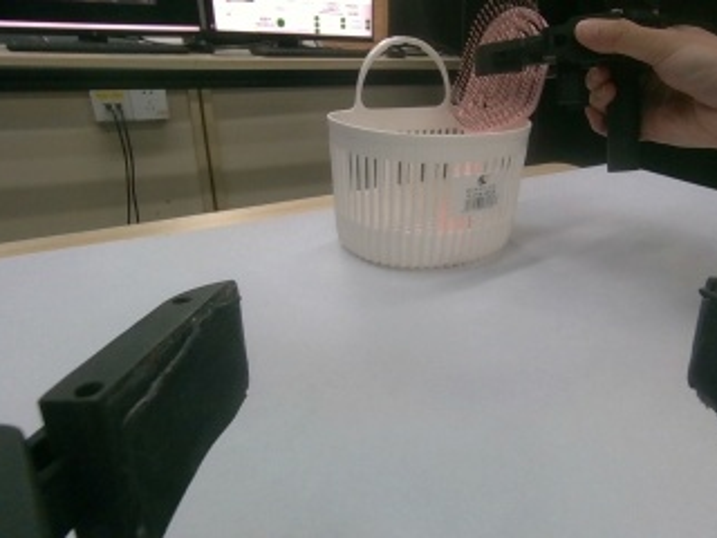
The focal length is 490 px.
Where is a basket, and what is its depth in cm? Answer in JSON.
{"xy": [426, 175], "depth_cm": 32.3}
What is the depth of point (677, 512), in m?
0.187
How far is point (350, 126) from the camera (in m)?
0.323
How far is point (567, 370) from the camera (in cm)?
26.3
